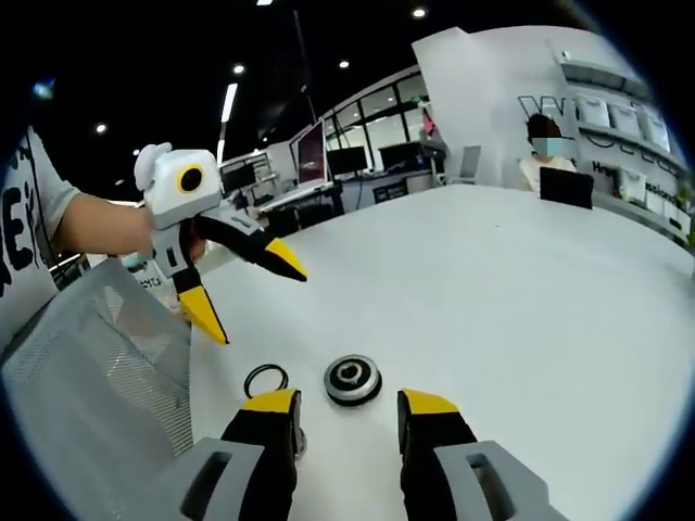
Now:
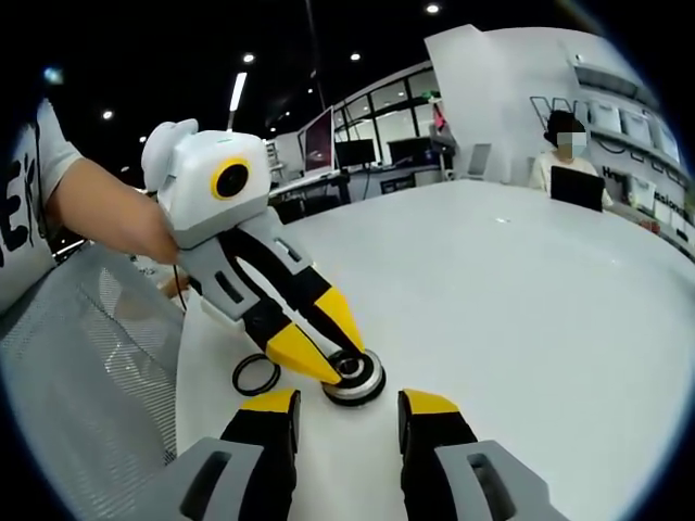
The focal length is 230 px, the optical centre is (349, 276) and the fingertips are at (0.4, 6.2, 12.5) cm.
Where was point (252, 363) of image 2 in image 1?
[262, 372]
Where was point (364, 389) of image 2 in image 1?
[363, 390]
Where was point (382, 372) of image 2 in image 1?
[379, 376]
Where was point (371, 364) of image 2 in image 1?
[368, 368]
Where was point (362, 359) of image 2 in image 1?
[359, 364]
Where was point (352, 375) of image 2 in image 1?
[352, 378]
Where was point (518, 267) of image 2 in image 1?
[507, 271]
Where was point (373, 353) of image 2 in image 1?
[369, 359]
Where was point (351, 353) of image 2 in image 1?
[350, 359]
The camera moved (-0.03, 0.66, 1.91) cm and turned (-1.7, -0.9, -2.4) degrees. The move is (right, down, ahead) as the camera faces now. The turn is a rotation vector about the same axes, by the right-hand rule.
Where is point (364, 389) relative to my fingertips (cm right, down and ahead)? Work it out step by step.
Same point in image 1: (363, 390)
Lens distortion: small
Without the rotation = (363, 390) rotated by (1.7, 0.9, 2.4) degrees = (362, 382)
Parallax in y = 382 - 389 = -7 px, too small to triangulate
Estimated depth: about 12.6 cm
Right of the camera: about 0.9 cm
Down from the camera: about 6.8 cm
From the fingertips = (right, down, depth) - fingertips = (0.9, 6.8, 12.6) - (0.4, 6.2, 12.5) = (0.5, 0.6, 0.1) cm
Would closing now pinch that exact spot? yes
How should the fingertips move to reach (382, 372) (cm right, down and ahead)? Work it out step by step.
Same point in image 1: (379, 376)
Lens distortion: small
Without the rotation = (379, 376) rotated by (1.7, 0.9, 2.4) degrees = (378, 369)
Parallax in x = 378 - 382 = -4 px, too small to triangulate
Estimated depth: about 14.1 cm
Right of the camera: about 2.2 cm
Down from the camera: about 6.4 cm
From the fingertips = (right, down, depth) - fingertips = (2.2, 6.4, 14.1) - (0.4, 6.2, 12.5) = (1.8, 0.2, 1.6) cm
Would closing now pinch that exact spot? no
